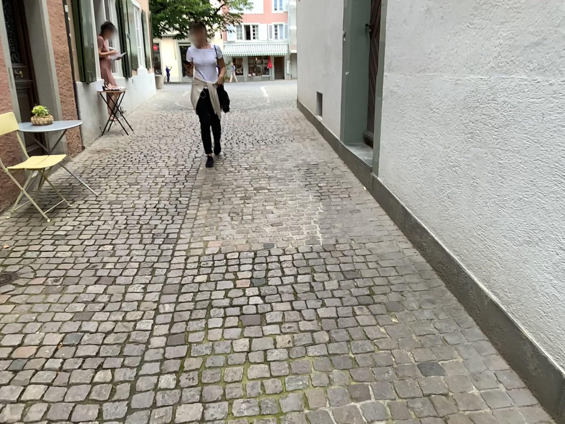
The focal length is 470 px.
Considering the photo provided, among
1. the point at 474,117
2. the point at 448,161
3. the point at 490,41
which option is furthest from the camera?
the point at 448,161

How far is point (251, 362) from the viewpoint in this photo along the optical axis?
2.15 meters

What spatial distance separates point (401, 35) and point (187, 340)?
2561 millimetres

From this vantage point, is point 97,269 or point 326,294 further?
point 97,269

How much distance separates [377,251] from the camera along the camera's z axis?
3240 millimetres

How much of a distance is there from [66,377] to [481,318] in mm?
1926

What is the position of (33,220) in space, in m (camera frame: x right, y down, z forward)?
(-1.98, 0.07, 3.81)

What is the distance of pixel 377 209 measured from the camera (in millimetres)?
4051

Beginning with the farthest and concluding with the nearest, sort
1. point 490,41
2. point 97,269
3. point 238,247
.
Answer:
point 238,247 → point 97,269 → point 490,41

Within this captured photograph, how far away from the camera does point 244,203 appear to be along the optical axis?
14.3 feet

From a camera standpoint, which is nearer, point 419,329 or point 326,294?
point 419,329

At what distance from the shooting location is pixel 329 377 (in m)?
2.03

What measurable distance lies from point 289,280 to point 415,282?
750 mm

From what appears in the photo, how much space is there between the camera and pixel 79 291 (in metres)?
2.80

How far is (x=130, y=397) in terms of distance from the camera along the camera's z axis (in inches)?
77.6

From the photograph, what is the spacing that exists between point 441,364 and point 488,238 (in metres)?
0.62

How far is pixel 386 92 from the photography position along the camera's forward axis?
3.80m

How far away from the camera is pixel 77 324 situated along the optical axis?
97.3 inches

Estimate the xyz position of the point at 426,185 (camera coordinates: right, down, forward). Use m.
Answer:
(0.93, -0.17, 2.95)

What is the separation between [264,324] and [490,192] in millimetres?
1271

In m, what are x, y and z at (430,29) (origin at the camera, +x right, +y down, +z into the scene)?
(0.92, -1.11, 2.84)

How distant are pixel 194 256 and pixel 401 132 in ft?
5.69
